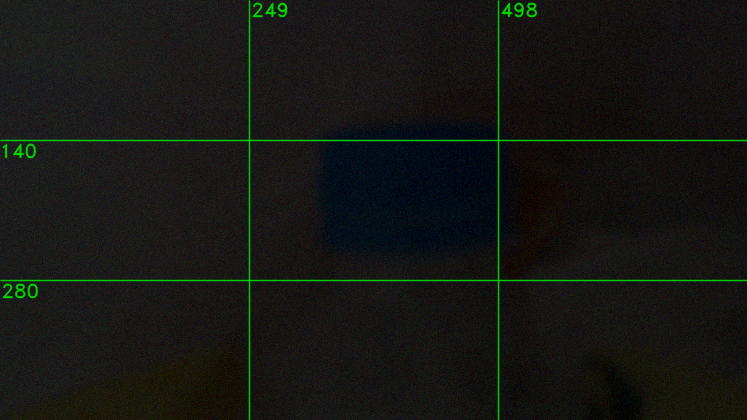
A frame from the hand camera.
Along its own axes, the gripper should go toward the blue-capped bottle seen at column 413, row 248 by 0.000 meters to the right and 0.022 meters up.
